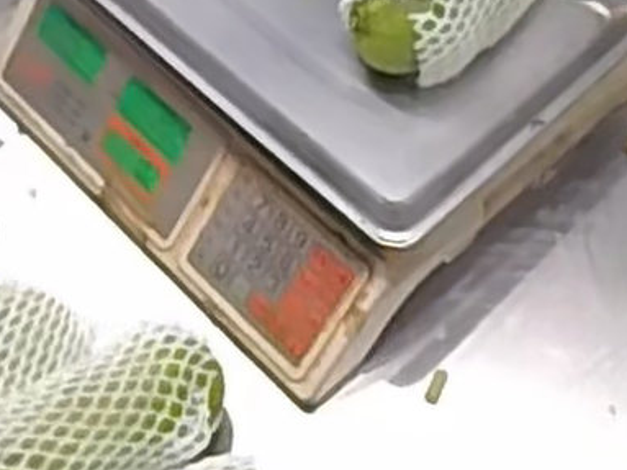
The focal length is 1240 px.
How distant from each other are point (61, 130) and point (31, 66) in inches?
2.05

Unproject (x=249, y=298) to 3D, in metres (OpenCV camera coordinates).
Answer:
(-0.039, 0.038, 0.756)

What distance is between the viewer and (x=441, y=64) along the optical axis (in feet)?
2.35

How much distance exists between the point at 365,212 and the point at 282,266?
2.93 inches

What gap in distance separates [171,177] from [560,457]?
29.0 centimetres

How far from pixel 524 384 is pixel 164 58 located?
0.30 metres

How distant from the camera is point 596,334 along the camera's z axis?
77.0 centimetres

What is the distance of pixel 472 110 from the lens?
735mm

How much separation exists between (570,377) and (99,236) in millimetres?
324

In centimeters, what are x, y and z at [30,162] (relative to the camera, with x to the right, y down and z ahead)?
(-19.3, -4.9, 84.8)

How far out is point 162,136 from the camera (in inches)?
30.66

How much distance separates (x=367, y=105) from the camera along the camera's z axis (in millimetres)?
747

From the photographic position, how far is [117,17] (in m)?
0.78

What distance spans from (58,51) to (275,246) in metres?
0.21

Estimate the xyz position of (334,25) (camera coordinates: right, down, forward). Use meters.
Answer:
(0.013, -0.132, 0.777)

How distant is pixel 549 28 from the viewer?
764 millimetres

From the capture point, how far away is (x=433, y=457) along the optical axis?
0.74 metres

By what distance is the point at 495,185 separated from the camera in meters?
0.72
